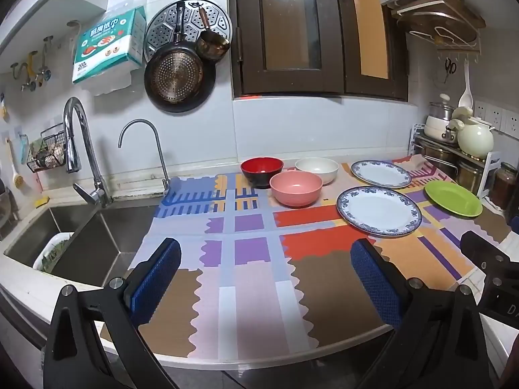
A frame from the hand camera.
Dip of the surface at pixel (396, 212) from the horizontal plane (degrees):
5 degrees
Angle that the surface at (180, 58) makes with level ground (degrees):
88 degrees
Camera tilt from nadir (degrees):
62 degrees
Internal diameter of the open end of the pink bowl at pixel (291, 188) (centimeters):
12 centimetres
